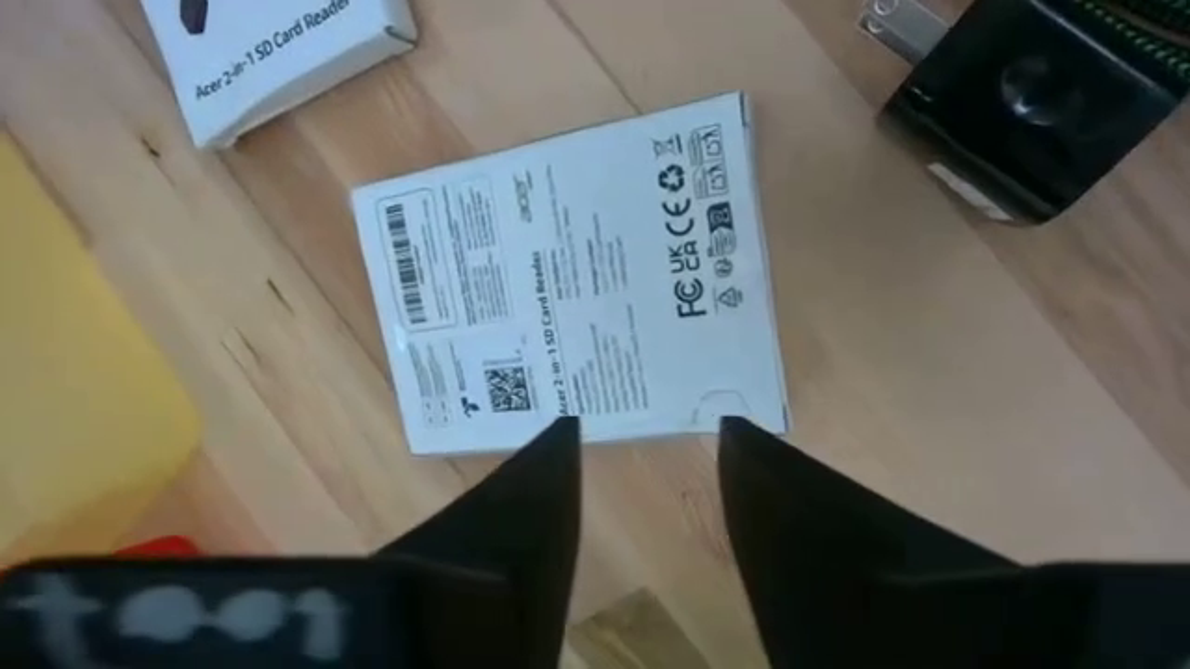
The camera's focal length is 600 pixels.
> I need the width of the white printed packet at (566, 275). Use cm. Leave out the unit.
8.1
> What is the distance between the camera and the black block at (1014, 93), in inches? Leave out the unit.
4.3
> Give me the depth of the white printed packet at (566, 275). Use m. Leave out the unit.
0.160
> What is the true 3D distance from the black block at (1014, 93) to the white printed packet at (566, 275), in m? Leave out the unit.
0.103
